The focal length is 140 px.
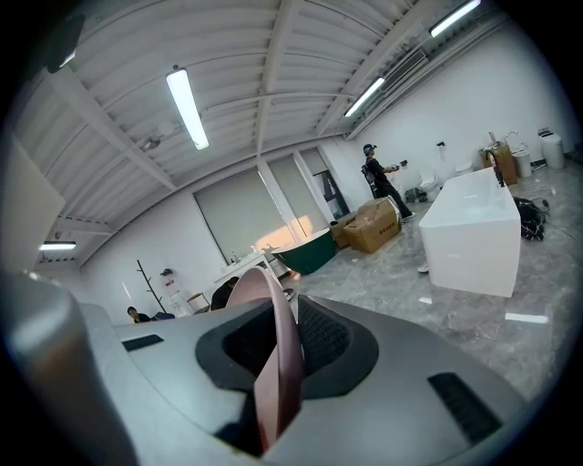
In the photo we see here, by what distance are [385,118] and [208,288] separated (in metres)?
5.86

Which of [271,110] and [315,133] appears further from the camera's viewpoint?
[315,133]

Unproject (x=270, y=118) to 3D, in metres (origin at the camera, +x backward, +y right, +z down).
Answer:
(-2.193, -0.408, -2.125)

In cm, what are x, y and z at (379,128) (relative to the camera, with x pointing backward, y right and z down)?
(-292.9, 243.6, -281.8)

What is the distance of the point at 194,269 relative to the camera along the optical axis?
241.9cm

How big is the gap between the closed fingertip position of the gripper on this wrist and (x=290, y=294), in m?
2.02

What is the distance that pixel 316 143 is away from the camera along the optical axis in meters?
3.50

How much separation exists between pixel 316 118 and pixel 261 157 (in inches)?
64.50

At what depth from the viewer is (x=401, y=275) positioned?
121.5 centimetres

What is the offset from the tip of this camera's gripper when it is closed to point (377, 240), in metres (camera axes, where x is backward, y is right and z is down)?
(-1.882, 1.377, 0.116)

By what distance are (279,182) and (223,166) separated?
1316mm

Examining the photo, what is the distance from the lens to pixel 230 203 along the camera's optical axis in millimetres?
2854

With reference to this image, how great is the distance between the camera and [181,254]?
2.37m

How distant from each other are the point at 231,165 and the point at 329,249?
9.188 ft

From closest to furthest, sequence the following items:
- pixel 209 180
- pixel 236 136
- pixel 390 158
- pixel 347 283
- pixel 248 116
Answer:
pixel 347 283 < pixel 248 116 < pixel 236 136 < pixel 209 180 < pixel 390 158

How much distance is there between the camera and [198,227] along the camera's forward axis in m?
2.54

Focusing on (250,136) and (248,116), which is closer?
(248,116)

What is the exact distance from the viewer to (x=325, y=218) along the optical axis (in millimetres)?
3400

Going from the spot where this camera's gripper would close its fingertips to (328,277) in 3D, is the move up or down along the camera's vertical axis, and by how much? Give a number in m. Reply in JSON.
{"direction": "down", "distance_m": 0.672}

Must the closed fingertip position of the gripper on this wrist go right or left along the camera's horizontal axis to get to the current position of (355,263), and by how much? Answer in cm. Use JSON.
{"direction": "right", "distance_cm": 99.6}

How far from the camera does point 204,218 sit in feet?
8.70

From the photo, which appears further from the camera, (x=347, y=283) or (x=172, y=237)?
(x=172, y=237)

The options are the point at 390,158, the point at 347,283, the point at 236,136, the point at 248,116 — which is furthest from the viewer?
the point at 390,158

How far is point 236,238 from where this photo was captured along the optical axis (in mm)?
2824

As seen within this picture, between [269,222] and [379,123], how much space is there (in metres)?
4.02

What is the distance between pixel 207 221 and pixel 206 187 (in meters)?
0.77

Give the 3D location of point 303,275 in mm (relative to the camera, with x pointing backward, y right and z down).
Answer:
(-2517, 230, 851)
